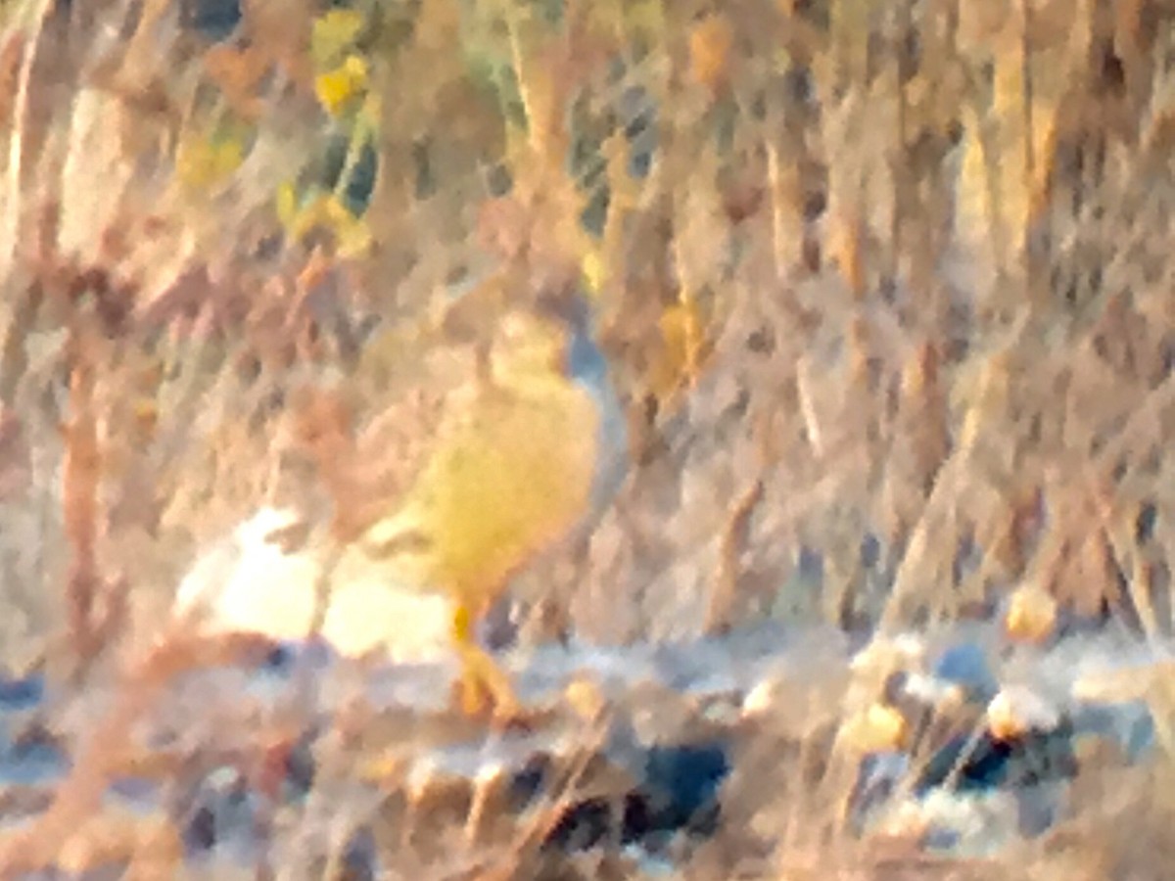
Quick one: depth of the bird @ [446, 511] (inches)? Roughly is fine. -> Close to 40 inches.
